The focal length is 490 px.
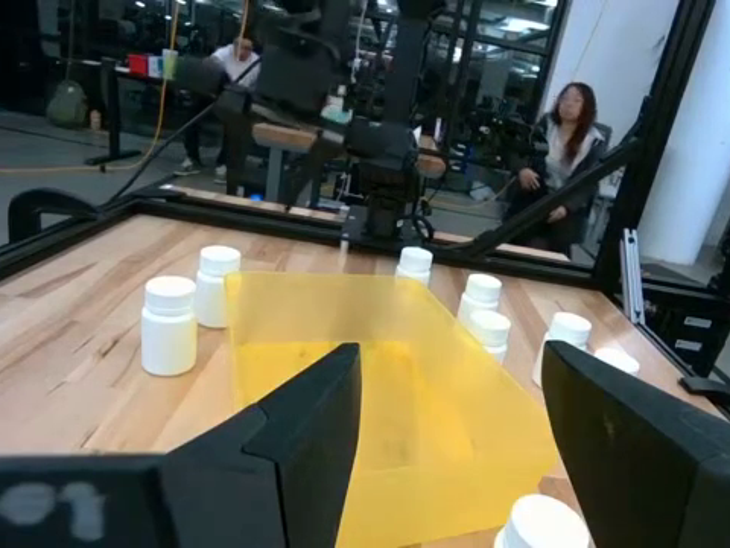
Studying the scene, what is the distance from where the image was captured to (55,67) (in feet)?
13.03

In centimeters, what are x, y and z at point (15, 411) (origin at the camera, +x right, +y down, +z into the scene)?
(-22.5, 9.0, 33.9)

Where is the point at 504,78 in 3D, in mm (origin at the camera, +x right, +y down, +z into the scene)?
(1040, -1457, 3589)

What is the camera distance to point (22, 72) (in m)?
3.99

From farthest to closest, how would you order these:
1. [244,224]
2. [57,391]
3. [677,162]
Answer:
1. [677,162]
2. [244,224]
3. [57,391]

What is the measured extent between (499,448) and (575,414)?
0.944 feet

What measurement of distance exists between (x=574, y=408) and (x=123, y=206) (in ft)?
2.46

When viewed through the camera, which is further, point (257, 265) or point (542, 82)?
point (542, 82)

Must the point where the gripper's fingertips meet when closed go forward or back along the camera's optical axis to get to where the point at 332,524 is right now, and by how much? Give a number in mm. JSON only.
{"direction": "back", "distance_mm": 24}

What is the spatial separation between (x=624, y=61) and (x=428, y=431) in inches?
164.05

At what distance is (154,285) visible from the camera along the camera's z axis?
1.260 ft

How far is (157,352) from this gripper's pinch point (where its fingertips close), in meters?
0.34

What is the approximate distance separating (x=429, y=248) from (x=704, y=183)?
3.64 meters

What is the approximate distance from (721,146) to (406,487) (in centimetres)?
410.7

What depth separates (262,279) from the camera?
1.447 feet

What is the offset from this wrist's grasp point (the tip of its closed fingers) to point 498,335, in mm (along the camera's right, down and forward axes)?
(92, 32, 300)

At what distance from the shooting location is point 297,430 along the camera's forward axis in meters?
0.07

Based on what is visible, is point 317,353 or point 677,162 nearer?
point 317,353

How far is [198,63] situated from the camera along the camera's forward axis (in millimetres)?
409

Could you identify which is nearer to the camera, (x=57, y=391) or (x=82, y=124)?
(x=57, y=391)

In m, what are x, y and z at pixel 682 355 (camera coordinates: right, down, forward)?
(0.522, 0.134, 0.758)

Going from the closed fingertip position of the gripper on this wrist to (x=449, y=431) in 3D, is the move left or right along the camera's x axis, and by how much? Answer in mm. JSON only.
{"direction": "right", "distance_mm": 46}

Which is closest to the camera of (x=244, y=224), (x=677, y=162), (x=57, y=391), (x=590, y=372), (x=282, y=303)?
(x=590, y=372)

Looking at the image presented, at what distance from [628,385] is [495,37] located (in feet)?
13.00

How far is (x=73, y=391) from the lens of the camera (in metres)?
0.36

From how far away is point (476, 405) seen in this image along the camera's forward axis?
0.38 meters

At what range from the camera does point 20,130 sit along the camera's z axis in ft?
14.32
